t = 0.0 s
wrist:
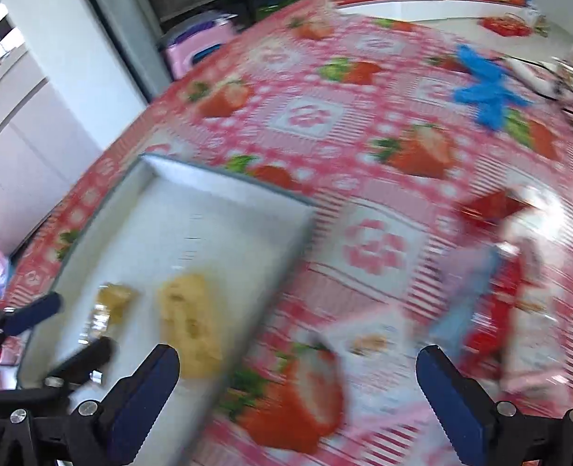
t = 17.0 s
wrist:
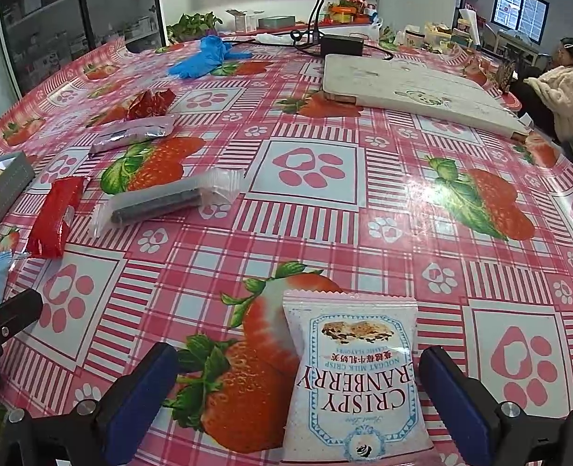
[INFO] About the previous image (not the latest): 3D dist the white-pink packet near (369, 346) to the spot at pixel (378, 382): 0.023 m
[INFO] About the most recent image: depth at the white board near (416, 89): 0.276 m
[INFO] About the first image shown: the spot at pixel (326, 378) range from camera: 0.166 m
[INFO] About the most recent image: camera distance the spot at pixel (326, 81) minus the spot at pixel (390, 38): -2.596 m
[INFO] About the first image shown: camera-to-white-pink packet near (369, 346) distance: 0.156 m
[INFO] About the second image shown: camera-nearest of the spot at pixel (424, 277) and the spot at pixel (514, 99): the spot at pixel (424, 277)
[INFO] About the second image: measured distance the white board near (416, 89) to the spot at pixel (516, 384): 0.302 m
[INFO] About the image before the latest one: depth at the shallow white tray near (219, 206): 0.249 m
